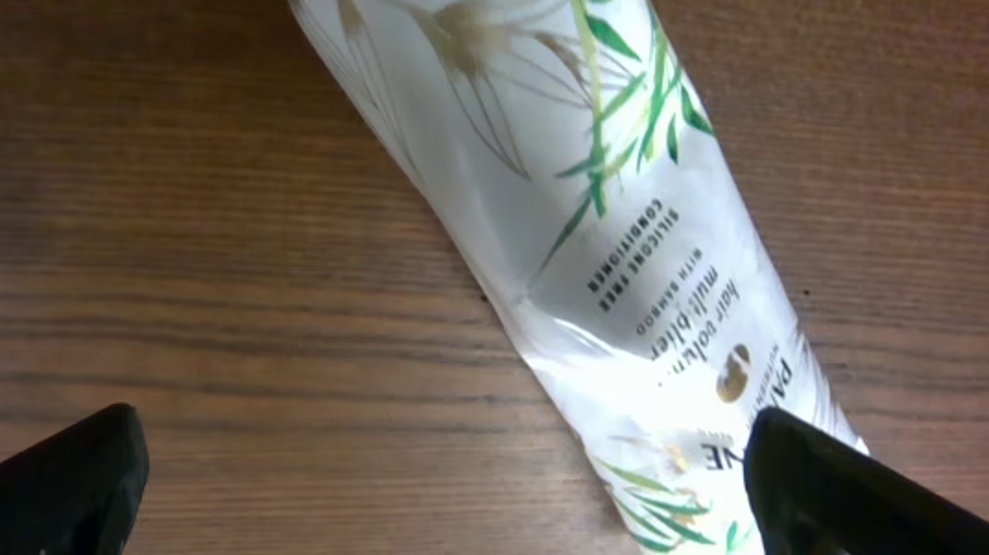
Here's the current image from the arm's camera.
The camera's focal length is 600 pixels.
Q: what's the forward distance to the tube @ (x=475, y=11) from the fingertips along the gripper's axis
Report lengths in metres. A rough figure will do.
A: 0.02 m.
Q: What two moves in the plane perpendicular to the gripper's axis would put the TCP in line with the tube @ (x=475, y=11)? Report lengths in metres. A rough figure will do.
A: Right by 0.01 m, up by 0.06 m.
